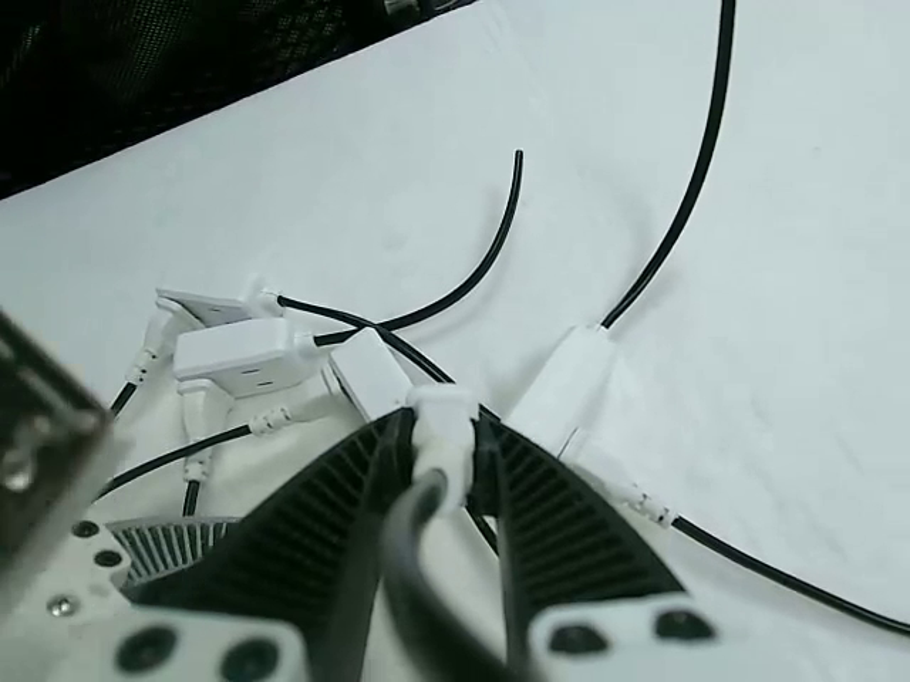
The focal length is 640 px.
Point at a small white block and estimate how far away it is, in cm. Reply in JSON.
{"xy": [373, 371], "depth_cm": 22.3}
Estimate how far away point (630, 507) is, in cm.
19.9
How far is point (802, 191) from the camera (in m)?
0.248
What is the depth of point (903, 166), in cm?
24.1
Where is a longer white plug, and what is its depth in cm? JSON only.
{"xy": [568, 385], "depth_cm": 21.6}
